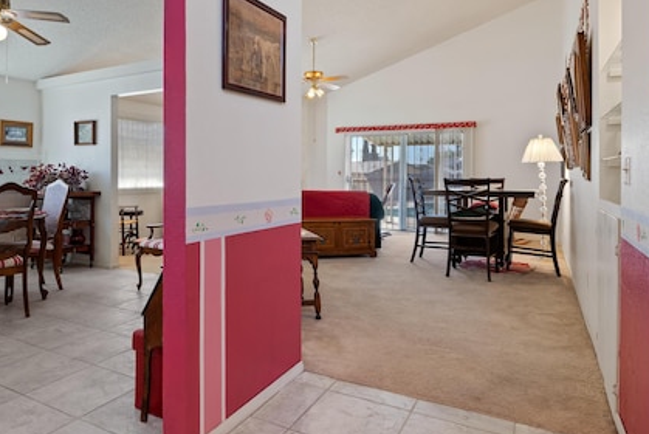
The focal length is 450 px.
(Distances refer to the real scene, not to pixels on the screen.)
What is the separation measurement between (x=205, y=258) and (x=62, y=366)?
4.59 ft

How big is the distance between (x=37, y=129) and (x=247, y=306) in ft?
16.0

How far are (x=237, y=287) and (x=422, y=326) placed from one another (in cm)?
181

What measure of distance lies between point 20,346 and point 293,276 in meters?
1.83

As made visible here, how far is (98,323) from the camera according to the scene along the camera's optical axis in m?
3.17

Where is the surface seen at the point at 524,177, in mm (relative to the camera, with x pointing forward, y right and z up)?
(7807, 3212, 679)

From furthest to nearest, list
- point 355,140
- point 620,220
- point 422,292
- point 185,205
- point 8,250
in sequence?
1. point 355,140
2. point 422,292
3. point 8,250
4. point 620,220
5. point 185,205

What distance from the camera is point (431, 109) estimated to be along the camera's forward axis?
27.2ft

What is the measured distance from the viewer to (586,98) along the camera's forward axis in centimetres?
292

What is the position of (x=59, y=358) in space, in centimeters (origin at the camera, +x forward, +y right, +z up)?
(255, -157, -84)

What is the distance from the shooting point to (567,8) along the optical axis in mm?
5339

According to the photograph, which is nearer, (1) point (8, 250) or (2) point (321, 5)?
(1) point (8, 250)

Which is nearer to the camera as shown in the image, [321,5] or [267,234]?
[267,234]

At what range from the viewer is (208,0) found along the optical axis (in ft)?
5.55

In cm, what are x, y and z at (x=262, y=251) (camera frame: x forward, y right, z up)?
(215, -31, -16)

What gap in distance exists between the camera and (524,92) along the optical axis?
302 inches

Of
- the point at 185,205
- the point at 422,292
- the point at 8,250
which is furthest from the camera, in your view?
the point at 422,292

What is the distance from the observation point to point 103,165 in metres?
4.94

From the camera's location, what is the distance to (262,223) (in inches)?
84.2

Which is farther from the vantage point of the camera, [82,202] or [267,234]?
[82,202]

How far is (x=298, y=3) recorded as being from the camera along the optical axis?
2.38 metres

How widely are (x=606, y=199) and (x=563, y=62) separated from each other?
4796 mm

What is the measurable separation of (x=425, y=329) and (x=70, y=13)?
4.26 meters
